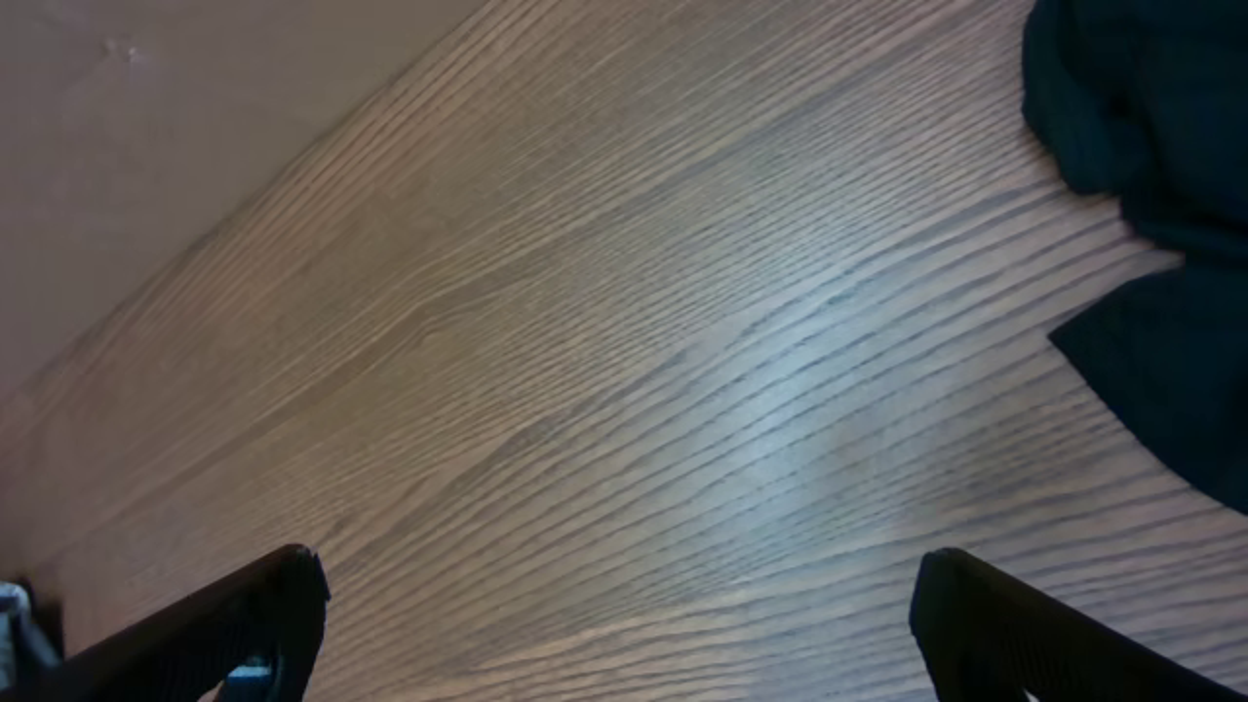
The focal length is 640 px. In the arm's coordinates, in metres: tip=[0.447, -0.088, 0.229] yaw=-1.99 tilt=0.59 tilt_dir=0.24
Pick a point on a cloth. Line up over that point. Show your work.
Cloth: at (1133, 61)
Where the gripper would land: (803, 433)
Gap right in the picture ≈ 0.128 m
Gap up in the picture ≈ 0.151 m
Picture right, in the arm's axes = (cos(yaw), sin(yaw)) = (cos(-1.99), sin(-1.99)) = (-0.407, -0.913)
Picture up, in the arm's axes = (-sin(yaw), cos(yaw)) = (0.913, -0.407)
Move = gap right × picture right + gap up × picture up = 0.128 × (-0.407, -0.913) + 0.151 × (0.913, -0.407) = (0.086, -0.178) m
New position = tip + move = (0.447, -0.088) + (0.086, -0.178) = (0.533, -0.266) m
Distance to move = √(0.086² + (-0.178)²) = 0.198 m
Already lined up (within 0.02 m)? 0.198 ≥ 0.02, so no
